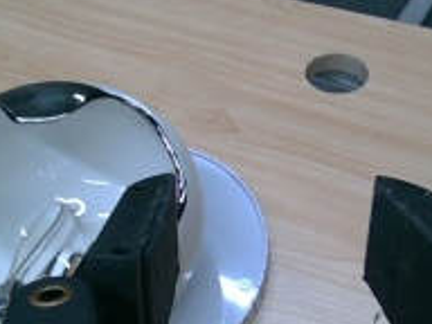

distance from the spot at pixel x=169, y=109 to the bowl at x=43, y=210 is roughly 5.6 in
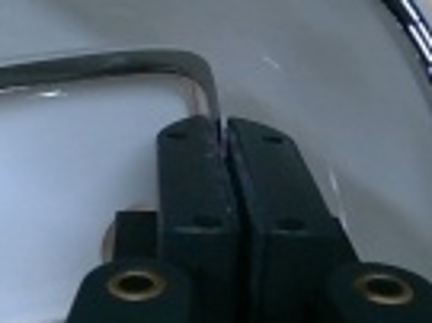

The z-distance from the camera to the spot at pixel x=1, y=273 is 4.6 in.
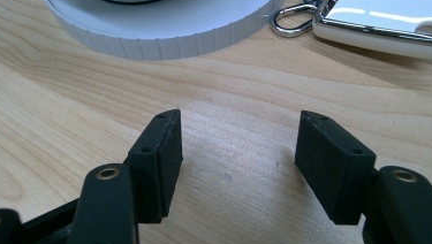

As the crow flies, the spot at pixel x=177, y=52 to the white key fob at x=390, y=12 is 4.5 in.
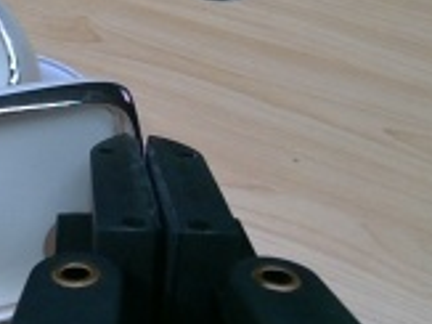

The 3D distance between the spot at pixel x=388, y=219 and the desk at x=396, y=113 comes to 2.7 in.
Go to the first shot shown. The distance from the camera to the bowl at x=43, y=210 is 10.8 in.
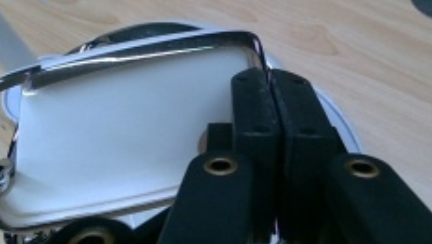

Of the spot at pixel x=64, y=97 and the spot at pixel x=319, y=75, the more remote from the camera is the spot at pixel x=319, y=75.
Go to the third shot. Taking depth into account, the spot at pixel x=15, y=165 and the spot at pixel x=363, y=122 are 6.4 in apart.
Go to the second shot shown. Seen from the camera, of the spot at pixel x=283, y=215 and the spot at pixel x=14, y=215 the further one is the spot at pixel x=14, y=215.
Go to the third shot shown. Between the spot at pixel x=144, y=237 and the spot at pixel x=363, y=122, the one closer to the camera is the spot at pixel x=144, y=237.
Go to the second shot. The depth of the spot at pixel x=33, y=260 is 4.7 in.
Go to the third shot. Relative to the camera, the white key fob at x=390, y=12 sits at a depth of 5.0 in.
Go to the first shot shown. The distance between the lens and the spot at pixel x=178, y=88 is 15.7 in.
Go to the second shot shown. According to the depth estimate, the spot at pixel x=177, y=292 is 2.9 in from the camera.
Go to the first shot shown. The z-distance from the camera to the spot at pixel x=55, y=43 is 17.9 in.
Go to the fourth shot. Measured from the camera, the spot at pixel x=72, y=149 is 5.0 in away.
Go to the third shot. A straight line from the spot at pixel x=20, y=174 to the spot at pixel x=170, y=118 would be 3.2 in long.
